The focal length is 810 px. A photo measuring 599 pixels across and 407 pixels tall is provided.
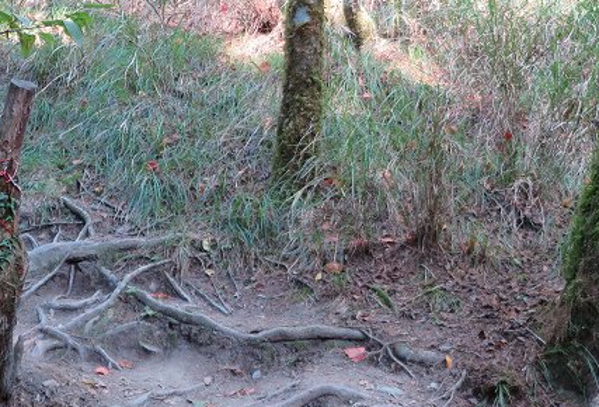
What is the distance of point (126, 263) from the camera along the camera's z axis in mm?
4753

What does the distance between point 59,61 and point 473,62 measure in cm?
312

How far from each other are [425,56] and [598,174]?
331 centimetres

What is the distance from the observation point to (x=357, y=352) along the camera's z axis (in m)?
3.97

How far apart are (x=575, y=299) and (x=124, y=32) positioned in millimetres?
4503

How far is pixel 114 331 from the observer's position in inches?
164

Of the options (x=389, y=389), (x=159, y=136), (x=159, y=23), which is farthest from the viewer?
(x=159, y=23)

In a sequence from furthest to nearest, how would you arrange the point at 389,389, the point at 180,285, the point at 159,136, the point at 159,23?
the point at 159,23 → the point at 159,136 → the point at 180,285 → the point at 389,389

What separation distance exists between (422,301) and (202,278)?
1268 millimetres

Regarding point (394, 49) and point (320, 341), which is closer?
point (320, 341)

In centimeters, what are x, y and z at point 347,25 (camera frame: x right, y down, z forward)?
(40, -147, 666)

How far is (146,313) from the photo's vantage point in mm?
4287

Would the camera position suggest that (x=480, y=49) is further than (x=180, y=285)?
Yes

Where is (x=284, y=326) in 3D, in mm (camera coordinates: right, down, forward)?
(-74, 625, 4193)

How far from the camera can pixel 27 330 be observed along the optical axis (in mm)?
4010

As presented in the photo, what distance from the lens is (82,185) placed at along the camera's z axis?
5.45 meters

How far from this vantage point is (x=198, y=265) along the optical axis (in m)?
4.78

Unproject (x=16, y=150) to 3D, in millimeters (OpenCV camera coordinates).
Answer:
(-983, -186, 2920)

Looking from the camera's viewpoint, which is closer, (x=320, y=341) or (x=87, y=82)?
(x=320, y=341)

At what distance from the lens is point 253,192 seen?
5060 millimetres

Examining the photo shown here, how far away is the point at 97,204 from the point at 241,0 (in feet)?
8.61

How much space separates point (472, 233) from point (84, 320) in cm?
215

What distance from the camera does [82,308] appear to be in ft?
14.2
